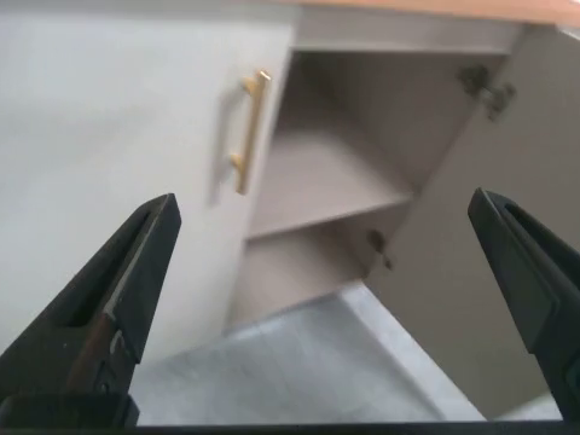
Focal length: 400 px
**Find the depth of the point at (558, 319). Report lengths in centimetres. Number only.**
8.1

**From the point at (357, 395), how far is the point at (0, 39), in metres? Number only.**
0.880

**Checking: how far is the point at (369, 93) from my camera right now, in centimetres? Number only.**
79.6

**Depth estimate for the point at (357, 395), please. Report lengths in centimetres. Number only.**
87.6

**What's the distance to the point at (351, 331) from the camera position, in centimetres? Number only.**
96.4

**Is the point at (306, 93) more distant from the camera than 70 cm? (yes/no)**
Yes

